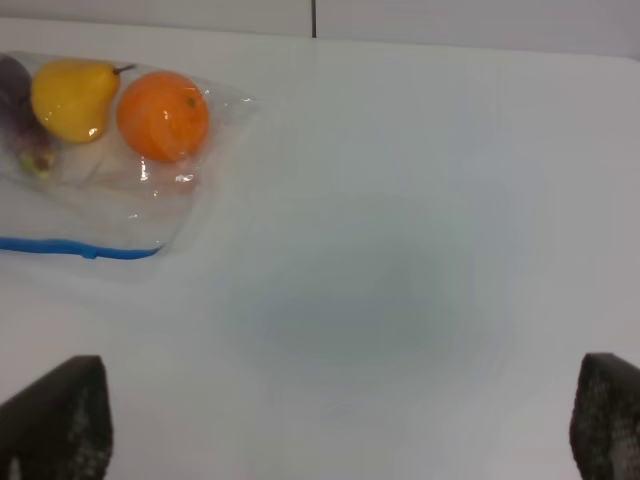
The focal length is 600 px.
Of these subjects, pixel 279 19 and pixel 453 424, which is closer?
pixel 453 424

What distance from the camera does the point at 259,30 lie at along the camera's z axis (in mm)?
659

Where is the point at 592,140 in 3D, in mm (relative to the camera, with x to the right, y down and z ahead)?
(248, -93, 550)

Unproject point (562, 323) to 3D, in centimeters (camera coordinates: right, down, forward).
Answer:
(17.3, 5.7, 43.1)

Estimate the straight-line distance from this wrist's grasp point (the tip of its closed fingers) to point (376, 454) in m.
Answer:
0.275

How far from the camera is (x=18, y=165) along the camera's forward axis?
53.2 cm

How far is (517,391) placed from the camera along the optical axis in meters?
0.398

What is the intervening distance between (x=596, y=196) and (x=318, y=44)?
0.324 meters

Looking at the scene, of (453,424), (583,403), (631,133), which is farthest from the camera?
(631,133)

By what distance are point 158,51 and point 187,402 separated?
40.2 centimetres

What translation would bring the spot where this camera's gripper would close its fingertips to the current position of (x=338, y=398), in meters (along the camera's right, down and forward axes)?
(0.009, 0.071, 0.278)

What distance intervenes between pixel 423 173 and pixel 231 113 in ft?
0.636

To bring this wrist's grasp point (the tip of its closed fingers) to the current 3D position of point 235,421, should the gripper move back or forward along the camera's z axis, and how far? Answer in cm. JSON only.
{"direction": "forward", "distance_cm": 27.0}

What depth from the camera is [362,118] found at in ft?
1.884

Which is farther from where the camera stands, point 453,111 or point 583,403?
point 453,111

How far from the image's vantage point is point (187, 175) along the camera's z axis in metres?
0.526

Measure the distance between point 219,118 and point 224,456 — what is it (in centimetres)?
32.2

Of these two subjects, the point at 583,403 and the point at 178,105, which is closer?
the point at 583,403

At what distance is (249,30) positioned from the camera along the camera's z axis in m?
0.661

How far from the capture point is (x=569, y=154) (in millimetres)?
540

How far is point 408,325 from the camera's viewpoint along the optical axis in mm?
431

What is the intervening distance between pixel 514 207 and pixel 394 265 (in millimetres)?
119

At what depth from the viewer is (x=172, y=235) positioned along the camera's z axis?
48.7 cm

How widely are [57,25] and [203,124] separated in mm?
273

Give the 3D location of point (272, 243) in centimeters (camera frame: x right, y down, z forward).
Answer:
(-3.6, 0.0, 48.1)

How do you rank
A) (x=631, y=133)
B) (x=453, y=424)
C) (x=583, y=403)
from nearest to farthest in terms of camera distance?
(x=583, y=403), (x=453, y=424), (x=631, y=133)

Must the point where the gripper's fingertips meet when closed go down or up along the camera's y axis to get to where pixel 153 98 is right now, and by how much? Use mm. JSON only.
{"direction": "up", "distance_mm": 151}
